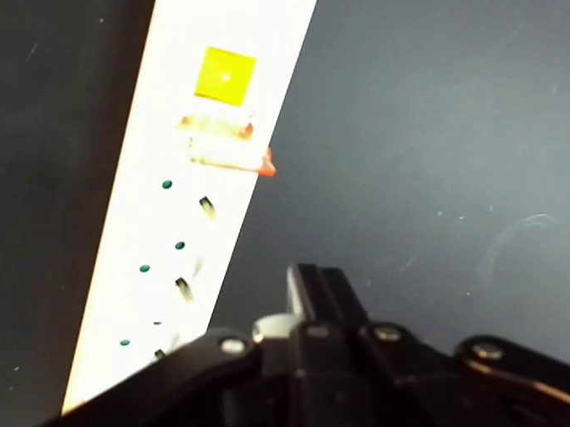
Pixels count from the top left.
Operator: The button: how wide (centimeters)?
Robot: 1.8 cm
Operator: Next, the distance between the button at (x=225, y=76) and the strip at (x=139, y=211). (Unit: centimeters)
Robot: 6.5 cm
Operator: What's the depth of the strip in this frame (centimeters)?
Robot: 24.9 cm
